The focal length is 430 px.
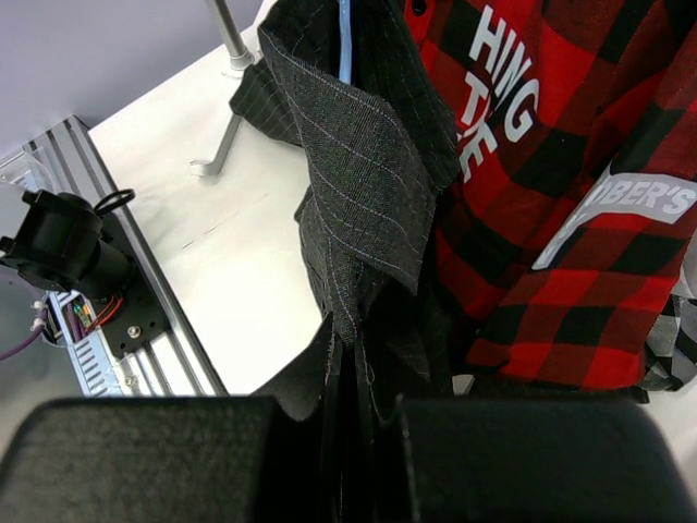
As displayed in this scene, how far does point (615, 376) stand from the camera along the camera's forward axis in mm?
343

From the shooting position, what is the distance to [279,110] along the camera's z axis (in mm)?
542

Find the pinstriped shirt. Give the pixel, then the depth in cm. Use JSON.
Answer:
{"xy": [359, 196], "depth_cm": 11.3}

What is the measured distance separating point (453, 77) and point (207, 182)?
1.149 feet

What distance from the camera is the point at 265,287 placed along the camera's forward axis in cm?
48.3

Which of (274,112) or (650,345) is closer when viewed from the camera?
(650,345)

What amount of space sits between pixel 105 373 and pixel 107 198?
0.679 feet

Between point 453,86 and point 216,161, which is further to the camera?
point 216,161

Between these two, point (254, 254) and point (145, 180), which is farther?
point (145, 180)

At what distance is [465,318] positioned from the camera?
349 mm

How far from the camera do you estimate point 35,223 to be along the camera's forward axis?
0.383 metres

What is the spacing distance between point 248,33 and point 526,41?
0.528 meters

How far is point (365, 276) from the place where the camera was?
0.117 metres

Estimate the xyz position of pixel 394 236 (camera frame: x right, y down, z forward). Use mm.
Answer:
(12, -8, 120)

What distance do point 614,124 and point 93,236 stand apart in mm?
455

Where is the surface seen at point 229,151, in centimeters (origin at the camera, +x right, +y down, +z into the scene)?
(-16.6, -15.3, 57.0)

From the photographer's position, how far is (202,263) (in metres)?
0.510

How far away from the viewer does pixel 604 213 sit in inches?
9.29
